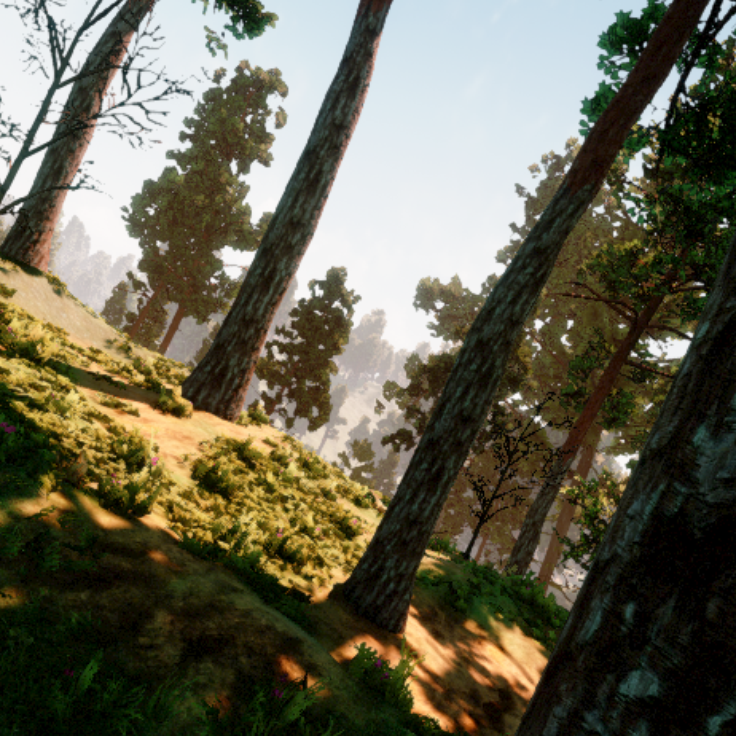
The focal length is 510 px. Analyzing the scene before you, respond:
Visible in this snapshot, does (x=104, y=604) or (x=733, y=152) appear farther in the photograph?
(x=733, y=152)

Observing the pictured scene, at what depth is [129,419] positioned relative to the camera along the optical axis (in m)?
8.03

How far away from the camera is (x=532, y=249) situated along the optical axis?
6.93 m

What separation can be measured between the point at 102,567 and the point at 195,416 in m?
7.16

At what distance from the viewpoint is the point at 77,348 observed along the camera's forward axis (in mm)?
10570

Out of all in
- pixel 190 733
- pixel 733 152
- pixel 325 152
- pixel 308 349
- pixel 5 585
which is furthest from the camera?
pixel 308 349

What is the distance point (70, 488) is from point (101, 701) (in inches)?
82.0

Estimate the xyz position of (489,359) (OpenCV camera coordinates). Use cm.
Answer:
(151, -10, 663)

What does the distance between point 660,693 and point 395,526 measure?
213 inches

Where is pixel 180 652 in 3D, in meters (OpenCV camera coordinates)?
(-1.10, 1.67, 2.83)

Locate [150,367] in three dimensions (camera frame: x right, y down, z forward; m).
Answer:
(-5.64, -0.01, 12.70)

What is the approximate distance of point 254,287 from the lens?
1161 centimetres

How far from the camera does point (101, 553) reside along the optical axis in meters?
3.45

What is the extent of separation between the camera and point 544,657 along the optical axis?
8152 millimetres

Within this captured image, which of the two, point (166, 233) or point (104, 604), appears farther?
point (166, 233)

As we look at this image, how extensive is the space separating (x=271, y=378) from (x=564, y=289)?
119 ft

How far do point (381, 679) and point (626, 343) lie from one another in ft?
93.0

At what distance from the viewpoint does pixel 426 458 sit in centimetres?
647

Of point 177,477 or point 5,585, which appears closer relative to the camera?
point 5,585

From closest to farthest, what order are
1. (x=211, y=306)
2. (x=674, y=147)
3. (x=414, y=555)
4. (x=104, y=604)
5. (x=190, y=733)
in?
1. (x=190, y=733)
2. (x=104, y=604)
3. (x=414, y=555)
4. (x=674, y=147)
5. (x=211, y=306)

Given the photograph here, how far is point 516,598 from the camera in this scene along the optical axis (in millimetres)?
9941

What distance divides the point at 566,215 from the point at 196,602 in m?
6.36

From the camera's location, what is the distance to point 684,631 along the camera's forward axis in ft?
3.63
